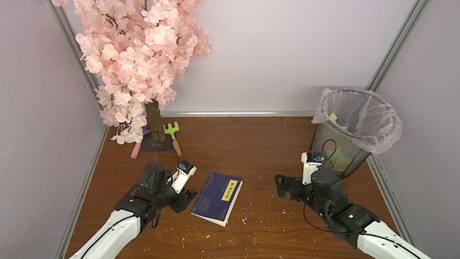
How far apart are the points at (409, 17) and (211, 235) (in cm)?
99.7
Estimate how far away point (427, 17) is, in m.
0.873
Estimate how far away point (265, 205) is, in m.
0.949
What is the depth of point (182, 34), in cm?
81.3
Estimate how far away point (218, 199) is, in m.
0.940
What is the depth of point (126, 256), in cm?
84.1
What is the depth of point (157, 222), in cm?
74.3
